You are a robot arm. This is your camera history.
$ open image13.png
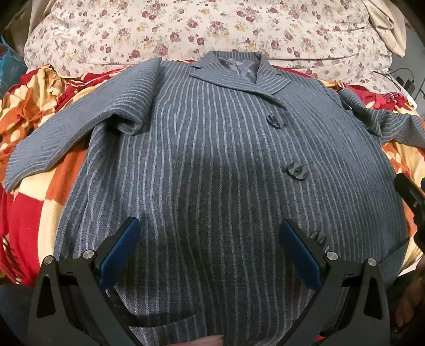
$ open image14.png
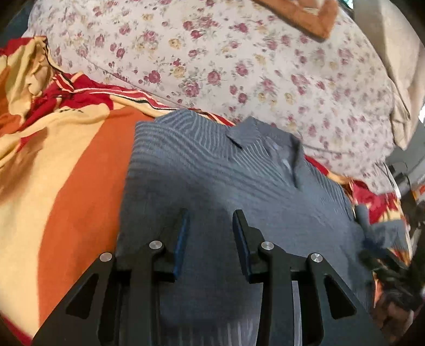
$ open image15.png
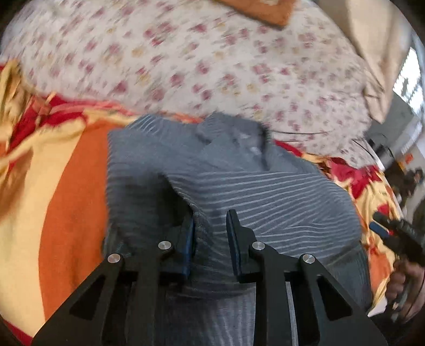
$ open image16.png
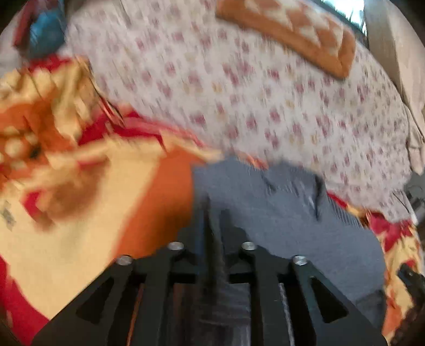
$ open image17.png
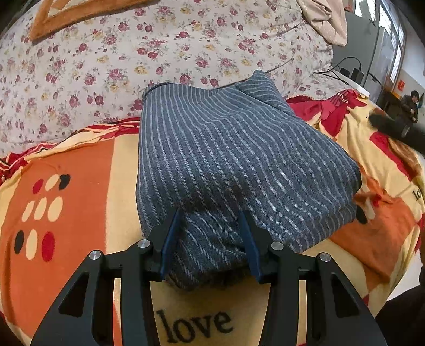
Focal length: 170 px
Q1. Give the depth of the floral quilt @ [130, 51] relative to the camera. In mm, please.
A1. approx. 270 mm

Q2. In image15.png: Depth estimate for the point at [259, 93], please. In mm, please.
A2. approx. 348 mm

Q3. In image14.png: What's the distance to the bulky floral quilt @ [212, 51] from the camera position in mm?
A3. approx. 258 mm

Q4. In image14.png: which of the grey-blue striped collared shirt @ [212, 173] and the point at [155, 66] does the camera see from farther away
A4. the point at [155, 66]

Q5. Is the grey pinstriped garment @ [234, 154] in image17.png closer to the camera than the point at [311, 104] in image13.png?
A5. yes

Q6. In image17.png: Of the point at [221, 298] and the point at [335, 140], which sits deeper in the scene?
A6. the point at [335, 140]

